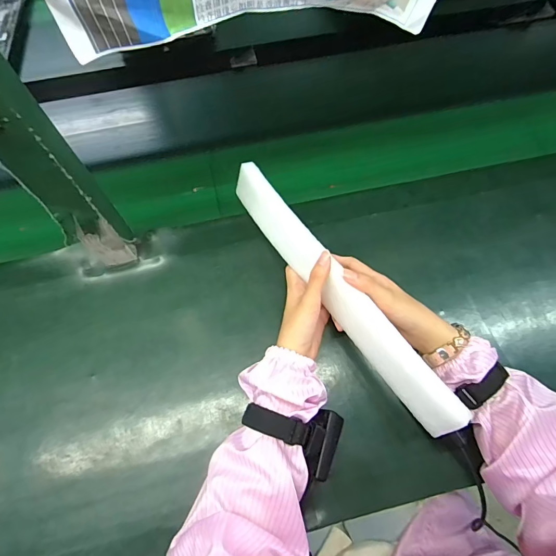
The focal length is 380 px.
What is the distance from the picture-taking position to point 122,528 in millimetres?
398

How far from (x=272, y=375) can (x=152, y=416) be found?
0.161 meters

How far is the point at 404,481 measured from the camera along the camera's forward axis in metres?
0.417

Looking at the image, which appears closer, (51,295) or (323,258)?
(323,258)

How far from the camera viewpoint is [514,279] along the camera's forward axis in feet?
1.637

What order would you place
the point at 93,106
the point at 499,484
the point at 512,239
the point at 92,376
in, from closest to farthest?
1. the point at 499,484
2. the point at 92,376
3. the point at 512,239
4. the point at 93,106

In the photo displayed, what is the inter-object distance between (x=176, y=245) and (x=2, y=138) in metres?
0.241

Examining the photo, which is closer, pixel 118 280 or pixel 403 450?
pixel 403 450

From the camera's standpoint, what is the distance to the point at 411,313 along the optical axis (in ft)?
1.342

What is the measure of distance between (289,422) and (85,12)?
1.259 ft

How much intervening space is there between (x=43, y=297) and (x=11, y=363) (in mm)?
87

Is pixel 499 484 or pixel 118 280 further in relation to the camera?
pixel 118 280

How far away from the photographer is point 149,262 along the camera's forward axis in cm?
50.1

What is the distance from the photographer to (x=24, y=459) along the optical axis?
42.5 cm

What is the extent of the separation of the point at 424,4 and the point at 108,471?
21.43 inches

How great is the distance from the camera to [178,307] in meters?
0.487

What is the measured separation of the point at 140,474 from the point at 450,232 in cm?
49.5

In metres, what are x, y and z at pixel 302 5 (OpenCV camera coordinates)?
(0.021, -0.227, 0.315)

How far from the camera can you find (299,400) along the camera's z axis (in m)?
0.380

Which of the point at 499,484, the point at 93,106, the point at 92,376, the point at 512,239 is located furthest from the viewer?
the point at 93,106

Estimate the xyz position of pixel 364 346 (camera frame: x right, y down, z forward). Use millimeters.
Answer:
(96, 76, 417)

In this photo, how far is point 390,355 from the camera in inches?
15.32

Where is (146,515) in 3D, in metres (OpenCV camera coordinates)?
(-0.140, 0.253, 0.402)
